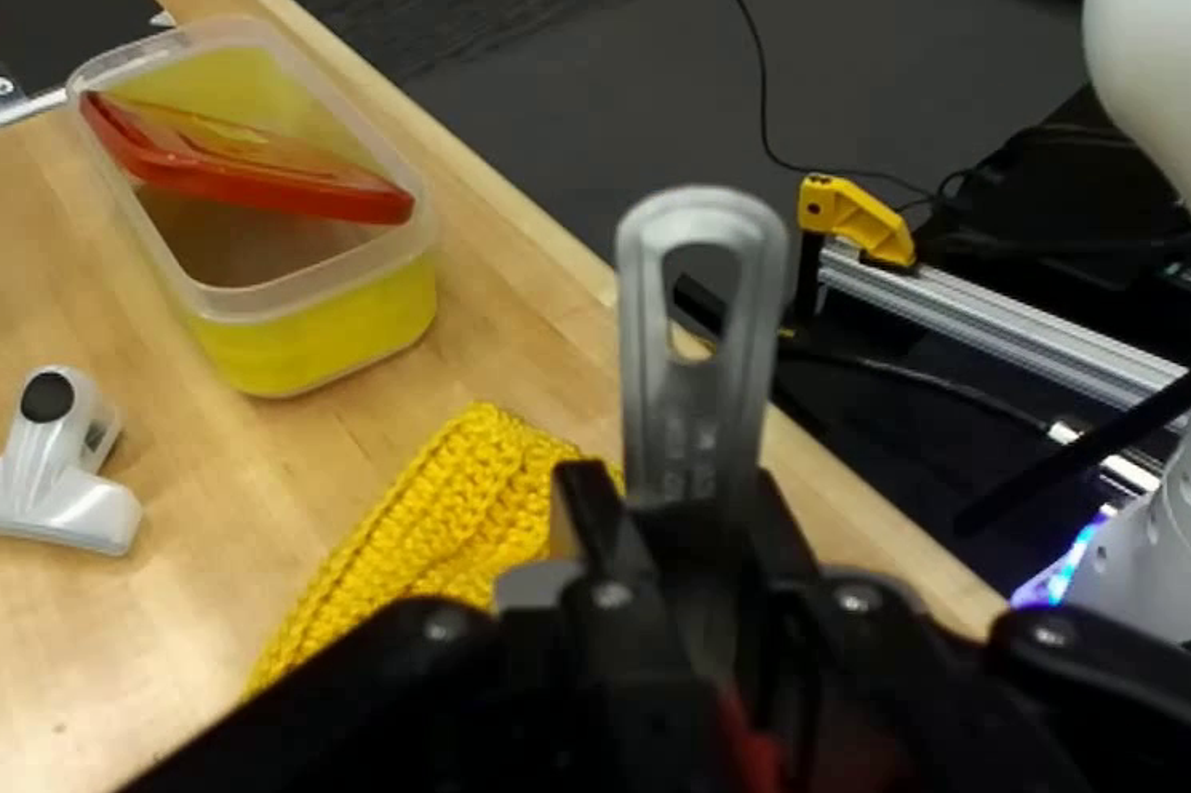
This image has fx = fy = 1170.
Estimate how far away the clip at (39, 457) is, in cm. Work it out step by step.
True size: about 6.8 cm
Endpoints: (26, 537), (54, 367)
Size in the image = sqrt((54 - 26)^2 + (537 - 367)^2) = 172 px
Distance from the camera = focal length * true size / size in the image = 1170 * 6.8 / 172 = 46.3 cm
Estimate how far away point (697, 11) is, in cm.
277.9
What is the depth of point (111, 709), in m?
0.409
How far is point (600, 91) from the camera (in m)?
2.584
